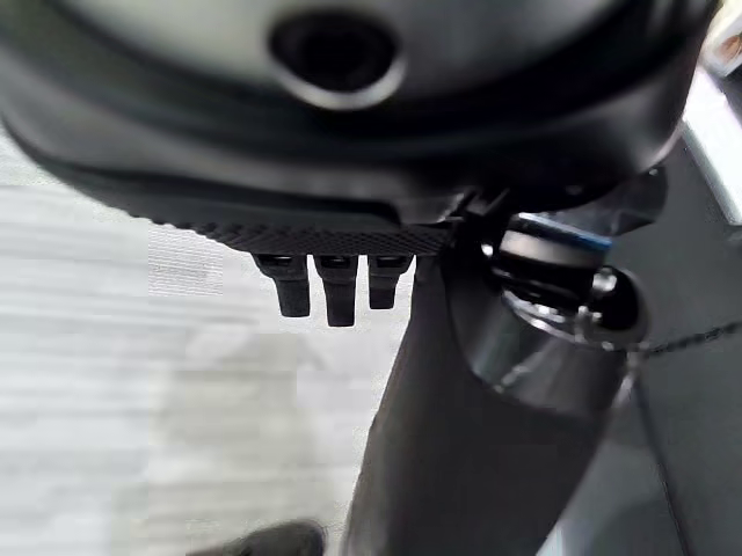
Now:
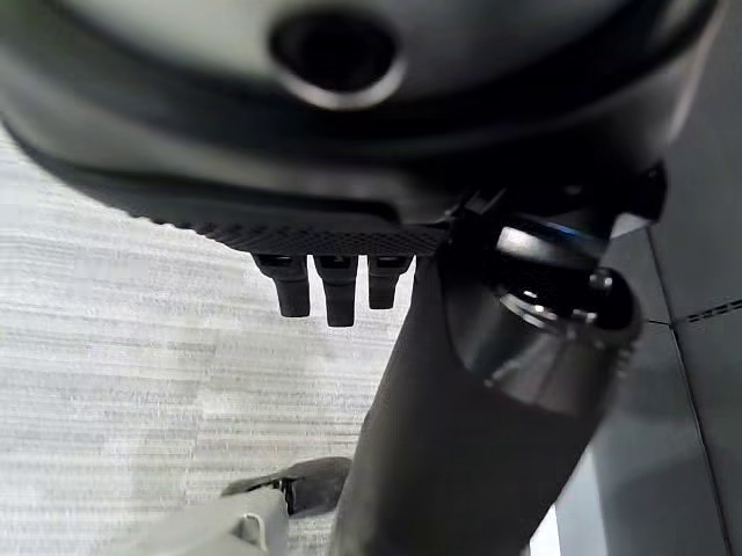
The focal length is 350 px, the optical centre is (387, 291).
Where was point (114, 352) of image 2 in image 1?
[63, 424]
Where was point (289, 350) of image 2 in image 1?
[250, 411]
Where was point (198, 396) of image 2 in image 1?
[153, 467]
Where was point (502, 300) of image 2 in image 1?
moved
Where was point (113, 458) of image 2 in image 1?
[62, 538]
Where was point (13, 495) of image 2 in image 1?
out of view
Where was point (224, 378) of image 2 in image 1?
[180, 445]
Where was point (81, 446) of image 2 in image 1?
[30, 526]
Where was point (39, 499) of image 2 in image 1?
out of view
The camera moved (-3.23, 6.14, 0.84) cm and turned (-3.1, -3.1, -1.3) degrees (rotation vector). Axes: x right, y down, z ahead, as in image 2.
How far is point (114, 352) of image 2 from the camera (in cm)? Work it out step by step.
Same point in image 1: (63, 424)
Lens distortion: small
Without the rotation = (63, 424) rotated by (3.1, 3.1, 1.3) degrees = (99, 391)
Parallax in y = 391 - 352 = 39 px
Pixels from centre = 391 - 291 = 100 px
Depth = (focal length * move down - pixels from centre * move ahead) / parallax = (350 * 6.14 - 100 * 0.84) / 39 = (2149 - 84) / 39 = 2065 / 39 = 52.9 cm
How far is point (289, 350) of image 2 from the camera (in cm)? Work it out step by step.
Same point in image 1: (250, 411)
Lens distortion: small
Without the rotation = (250, 411) rotated by (3.1, 3.1, 1.3) degrees = (271, 385)
Parallax in y = 385 - 350 = 35 px
Pixels from centre = 385 - 291 = 94 px
Depth = (focal length * move down - pixels from centre * move ahead) / parallax = (350 * 6.14 - 94 * 0.84) / 35 = (2149 - 78.96) / 35 = 2070.04 / 35 = 59.1 cm
